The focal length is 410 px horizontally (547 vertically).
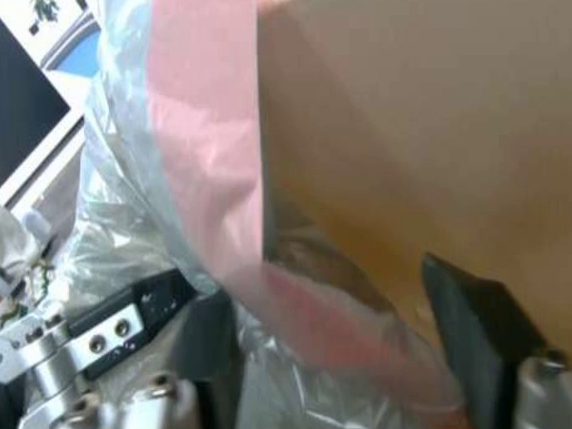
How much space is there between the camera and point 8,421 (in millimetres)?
152

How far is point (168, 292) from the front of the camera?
177 mm

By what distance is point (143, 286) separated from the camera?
0.170 meters

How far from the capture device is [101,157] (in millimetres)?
167

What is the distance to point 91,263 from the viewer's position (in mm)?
171
